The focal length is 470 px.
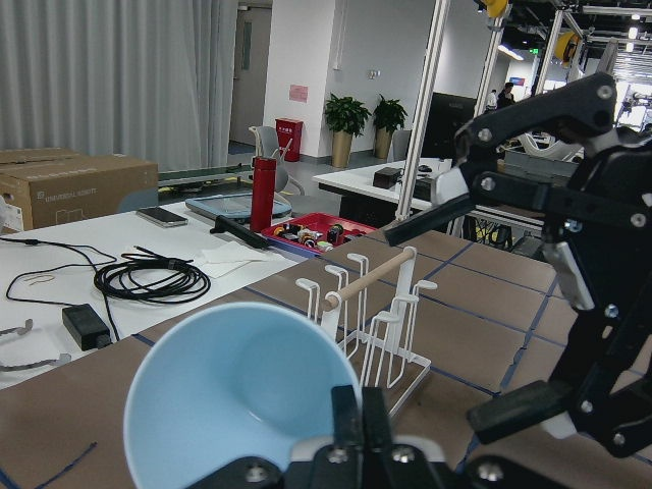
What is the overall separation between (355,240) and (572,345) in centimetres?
103.8

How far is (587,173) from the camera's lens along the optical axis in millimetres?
197

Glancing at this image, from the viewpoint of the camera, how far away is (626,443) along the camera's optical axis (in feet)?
0.645

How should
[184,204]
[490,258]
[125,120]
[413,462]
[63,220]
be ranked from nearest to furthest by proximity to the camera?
[413,462] < [490,258] < [184,204] < [63,220] < [125,120]

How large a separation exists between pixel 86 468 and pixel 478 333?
2.091ft

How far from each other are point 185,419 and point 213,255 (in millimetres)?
1044

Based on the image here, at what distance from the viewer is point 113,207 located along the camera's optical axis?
10.064 ft

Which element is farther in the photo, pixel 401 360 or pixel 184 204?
pixel 184 204

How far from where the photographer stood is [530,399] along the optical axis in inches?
7.86

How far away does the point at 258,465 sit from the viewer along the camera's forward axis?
0.106m

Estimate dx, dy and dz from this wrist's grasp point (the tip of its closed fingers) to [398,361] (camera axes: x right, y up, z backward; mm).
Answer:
(95, -118, -564)

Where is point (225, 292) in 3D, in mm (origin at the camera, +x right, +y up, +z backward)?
(-225, -102, -1034)

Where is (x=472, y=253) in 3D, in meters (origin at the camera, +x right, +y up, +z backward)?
(0.387, -0.018, -1.273)

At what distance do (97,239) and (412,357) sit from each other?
0.887 m

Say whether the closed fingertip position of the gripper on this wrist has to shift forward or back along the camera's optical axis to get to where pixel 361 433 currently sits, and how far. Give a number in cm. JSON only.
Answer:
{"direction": "back", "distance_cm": 3.3}

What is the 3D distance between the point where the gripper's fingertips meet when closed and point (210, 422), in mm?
77

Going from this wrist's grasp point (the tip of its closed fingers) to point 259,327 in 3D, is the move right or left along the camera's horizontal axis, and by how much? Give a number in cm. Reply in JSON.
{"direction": "left", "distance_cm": 4.2}

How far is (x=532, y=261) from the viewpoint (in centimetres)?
127.1

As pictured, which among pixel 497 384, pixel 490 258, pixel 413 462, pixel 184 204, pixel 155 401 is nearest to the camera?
pixel 413 462

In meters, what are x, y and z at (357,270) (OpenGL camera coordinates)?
(0.063, -0.053, -1.049)

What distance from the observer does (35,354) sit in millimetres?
744

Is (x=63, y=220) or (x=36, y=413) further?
(x=63, y=220)

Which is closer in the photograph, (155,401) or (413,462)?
(413,462)

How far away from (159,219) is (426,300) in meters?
0.842

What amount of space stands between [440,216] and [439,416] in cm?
48.5

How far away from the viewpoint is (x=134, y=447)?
0.170 m

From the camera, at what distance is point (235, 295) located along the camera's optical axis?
33.68 inches
